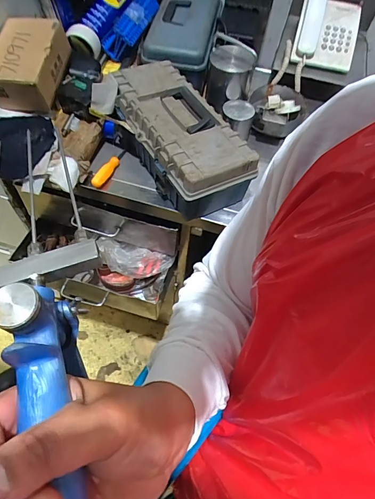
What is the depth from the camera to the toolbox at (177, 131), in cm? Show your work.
Edges: (114, 74), (237, 203)
Real size across the view ≈ 36.2 cm
Size in pixels = √((237 − 114)² + (203 − 74)²) = 178 px
Focal length ≈ 340 px
Depth = focal length × real size / size in pixels = 340 × 36.2 / 178 = 69.1 cm
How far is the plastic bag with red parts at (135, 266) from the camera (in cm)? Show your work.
Edges: (96, 241), (171, 266)
Real size across the view ≈ 20.6 cm
Size in pixels = √((171 − 96)² + (266 − 241)²) = 79 px
Depth = focal length × real size / size in pixels = 340 × 20.6 / 79 = 88.7 cm
